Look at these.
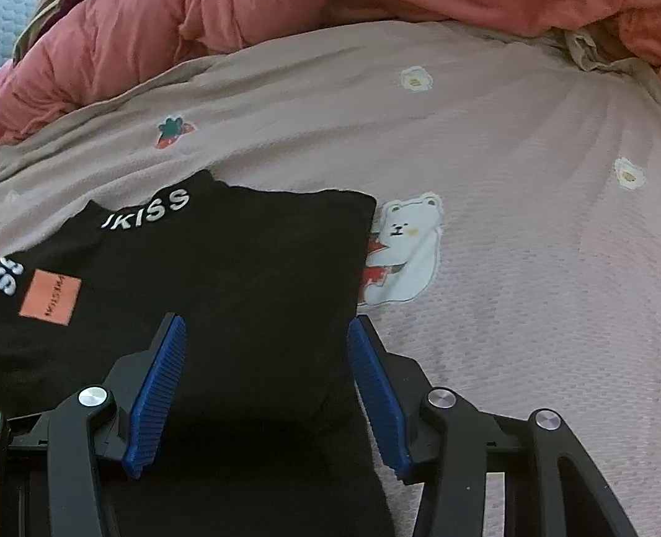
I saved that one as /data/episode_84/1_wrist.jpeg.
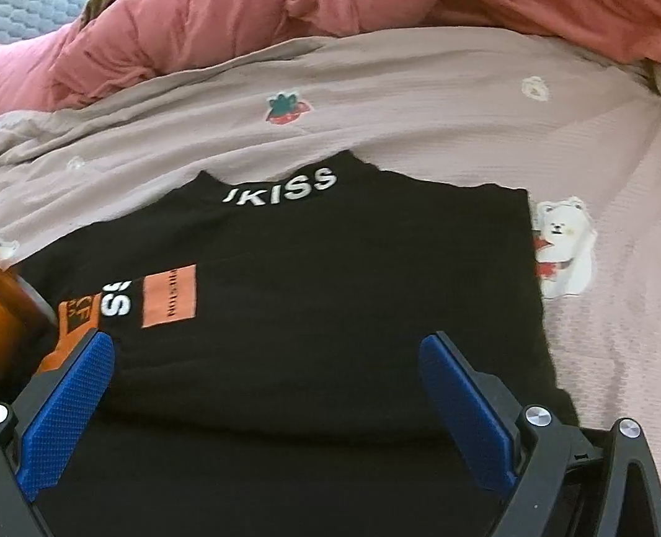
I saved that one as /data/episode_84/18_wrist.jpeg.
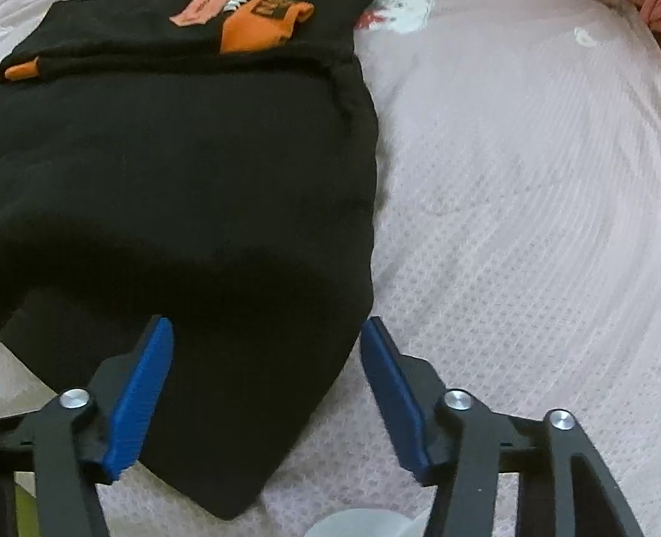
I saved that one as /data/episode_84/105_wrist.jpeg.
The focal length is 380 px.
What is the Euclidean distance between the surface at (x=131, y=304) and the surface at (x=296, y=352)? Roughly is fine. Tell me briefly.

~0.07 metres

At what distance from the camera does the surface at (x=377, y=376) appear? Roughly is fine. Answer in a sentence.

Its depth is about 0.10 metres.

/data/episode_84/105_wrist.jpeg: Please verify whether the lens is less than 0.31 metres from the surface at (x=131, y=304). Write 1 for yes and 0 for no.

1

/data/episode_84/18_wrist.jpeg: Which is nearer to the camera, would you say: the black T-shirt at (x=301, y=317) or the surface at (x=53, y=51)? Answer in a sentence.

That would be the black T-shirt at (x=301, y=317).

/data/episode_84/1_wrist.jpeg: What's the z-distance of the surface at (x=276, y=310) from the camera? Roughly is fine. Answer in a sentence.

The camera is 0.22 metres from the surface at (x=276, y=310).

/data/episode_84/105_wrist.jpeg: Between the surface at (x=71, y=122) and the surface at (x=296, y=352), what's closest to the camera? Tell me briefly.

Looks like the surface at (x=296, y=352).

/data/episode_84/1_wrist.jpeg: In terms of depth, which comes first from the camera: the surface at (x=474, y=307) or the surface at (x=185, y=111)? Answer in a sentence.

The surface at (x=474, y=307) sits closer.

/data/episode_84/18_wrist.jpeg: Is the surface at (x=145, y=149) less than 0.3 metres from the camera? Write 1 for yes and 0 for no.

0

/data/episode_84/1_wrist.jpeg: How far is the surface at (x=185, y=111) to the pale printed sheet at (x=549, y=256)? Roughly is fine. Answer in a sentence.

My estimate is 0.42 metres.

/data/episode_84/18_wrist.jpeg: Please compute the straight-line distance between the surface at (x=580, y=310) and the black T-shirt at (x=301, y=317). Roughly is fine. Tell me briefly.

Estimated: 0.18 metres.

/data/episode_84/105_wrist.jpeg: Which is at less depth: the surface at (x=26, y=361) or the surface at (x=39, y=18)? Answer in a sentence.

The surface at (x=26, y=361) is nearer.

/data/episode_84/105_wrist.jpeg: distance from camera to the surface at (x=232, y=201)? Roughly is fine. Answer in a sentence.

The surface at (x=232, y=201) sits about 0.16 metres away.

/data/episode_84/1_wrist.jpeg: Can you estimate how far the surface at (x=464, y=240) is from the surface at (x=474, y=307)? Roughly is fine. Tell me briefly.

Straight line: 0.05 metres.

